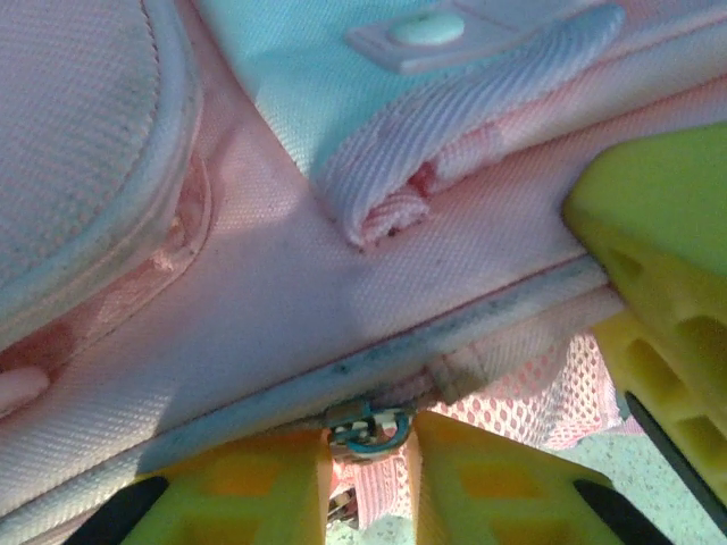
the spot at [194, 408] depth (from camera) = 6.9 centimeters.
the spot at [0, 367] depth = 7.2 centimeters.
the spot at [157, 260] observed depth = 7.5 centimeters.
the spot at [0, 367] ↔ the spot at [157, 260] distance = 3.0 centimeters.
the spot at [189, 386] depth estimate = 7.0 centimeters.
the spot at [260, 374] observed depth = 7.0 centimeters.
